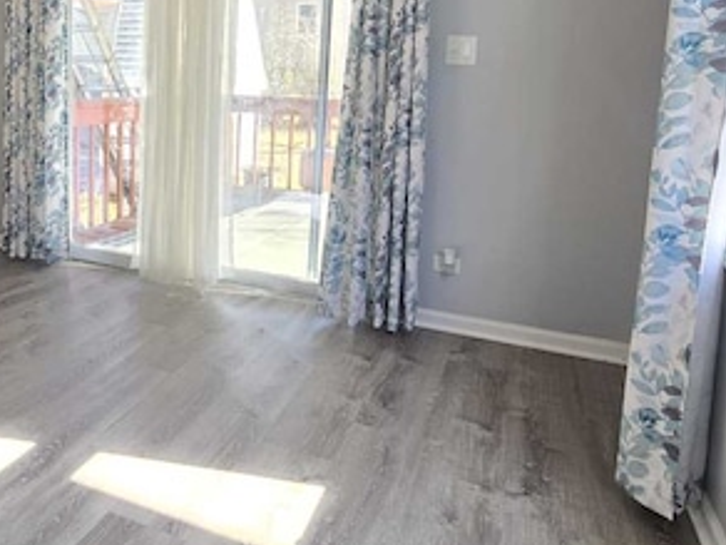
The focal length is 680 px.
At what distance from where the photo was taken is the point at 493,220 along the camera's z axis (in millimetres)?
3122

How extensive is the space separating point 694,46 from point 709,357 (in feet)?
2.57

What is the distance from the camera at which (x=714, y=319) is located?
2.00m

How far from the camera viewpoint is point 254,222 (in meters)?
3.47

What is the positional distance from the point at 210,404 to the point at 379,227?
3.62 ft

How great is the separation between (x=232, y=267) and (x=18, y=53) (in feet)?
5.43

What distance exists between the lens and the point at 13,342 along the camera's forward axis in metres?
2.62

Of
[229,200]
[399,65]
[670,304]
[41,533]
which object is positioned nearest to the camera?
[41,533]

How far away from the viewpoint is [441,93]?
3.00m

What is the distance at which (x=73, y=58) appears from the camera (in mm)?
3426

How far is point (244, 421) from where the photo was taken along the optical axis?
7.52ft

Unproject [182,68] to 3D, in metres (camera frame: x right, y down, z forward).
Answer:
(-0.88, -0.99, 3.14)

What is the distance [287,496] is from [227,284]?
1685mm

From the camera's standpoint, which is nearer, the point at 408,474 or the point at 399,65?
the point at 408,474

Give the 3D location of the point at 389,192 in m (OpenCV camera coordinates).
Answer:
(0.09, -0.35, 2.99)

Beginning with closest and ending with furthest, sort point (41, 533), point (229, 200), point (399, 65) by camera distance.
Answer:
point (41, 533), point (399, 65), point (229, 200)

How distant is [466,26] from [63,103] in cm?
210

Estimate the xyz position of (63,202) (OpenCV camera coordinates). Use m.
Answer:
(-1.68, -0.37, 3.57)

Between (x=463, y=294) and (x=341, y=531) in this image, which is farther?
(x=463, y=294)

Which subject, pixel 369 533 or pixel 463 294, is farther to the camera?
pixel 463 294

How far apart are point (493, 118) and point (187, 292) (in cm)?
165

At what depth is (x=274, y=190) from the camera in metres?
3.40

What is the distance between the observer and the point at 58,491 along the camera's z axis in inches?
71.2
